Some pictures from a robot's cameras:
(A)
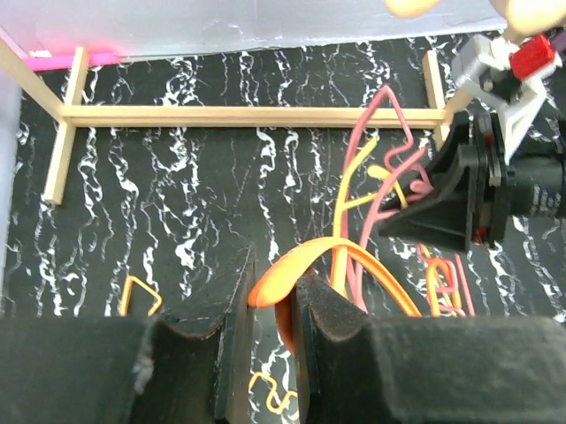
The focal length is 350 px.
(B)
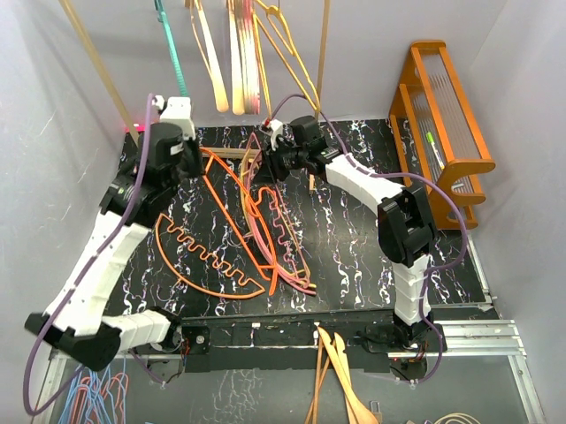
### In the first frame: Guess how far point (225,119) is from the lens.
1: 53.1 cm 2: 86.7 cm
1: 53.1 cm

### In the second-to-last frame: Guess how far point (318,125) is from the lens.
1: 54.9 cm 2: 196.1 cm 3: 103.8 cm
1: 54.9 cm

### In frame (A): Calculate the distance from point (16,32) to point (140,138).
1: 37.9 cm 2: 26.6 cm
2: 26.6 cm

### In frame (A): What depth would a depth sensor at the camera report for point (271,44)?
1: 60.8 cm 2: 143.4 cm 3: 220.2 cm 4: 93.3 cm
1: 60.8 cm

